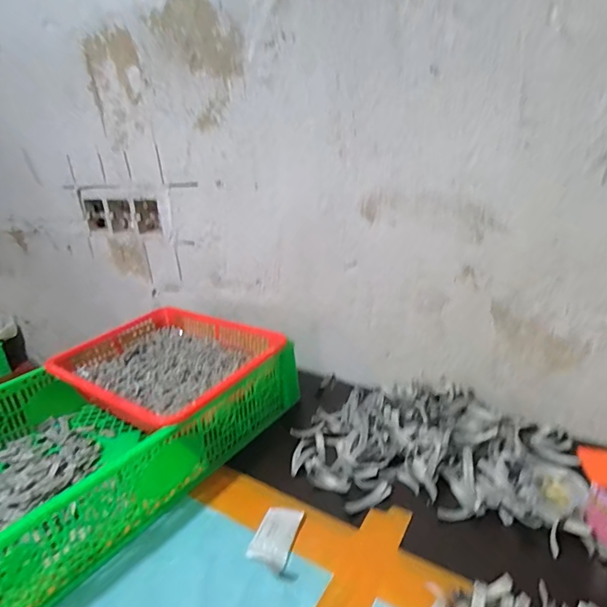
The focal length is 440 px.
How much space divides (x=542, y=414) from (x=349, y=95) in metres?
0.481

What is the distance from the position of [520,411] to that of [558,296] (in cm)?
16.4

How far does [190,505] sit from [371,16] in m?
0.606

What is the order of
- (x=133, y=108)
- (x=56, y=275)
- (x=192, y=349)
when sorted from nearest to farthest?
(x=192, y=349) → (x=133, y=108) → (x=56, y=275)

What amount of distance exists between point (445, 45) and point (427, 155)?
0.118m

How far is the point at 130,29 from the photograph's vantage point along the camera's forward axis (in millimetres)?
681

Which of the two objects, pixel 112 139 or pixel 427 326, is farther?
pixel 112 139

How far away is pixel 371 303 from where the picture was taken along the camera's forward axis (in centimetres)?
65.5

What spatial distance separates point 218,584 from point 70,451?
0.289 metres

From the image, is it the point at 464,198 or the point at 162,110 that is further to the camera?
the point at 162,110

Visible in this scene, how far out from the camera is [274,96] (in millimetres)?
622

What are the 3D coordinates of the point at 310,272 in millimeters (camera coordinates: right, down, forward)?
(12, -49, 688)

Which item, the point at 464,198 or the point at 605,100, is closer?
the point at 605,100

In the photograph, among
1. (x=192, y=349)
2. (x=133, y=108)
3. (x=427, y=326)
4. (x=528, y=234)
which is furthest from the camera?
(x=133, y=108)

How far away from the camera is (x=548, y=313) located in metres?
0.527

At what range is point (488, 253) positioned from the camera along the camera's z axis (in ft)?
1.778

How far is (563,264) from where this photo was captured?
0.501 meters

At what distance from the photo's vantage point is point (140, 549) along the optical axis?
1.472ft

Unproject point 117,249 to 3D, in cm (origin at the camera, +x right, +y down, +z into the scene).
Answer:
(-39.9, -11.5, 94.2)

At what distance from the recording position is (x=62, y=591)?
0.413m

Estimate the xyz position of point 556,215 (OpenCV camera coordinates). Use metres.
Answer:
(0.283, -0.098, 0.489)

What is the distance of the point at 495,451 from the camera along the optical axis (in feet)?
1.662

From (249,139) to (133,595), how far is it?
1.927 ft
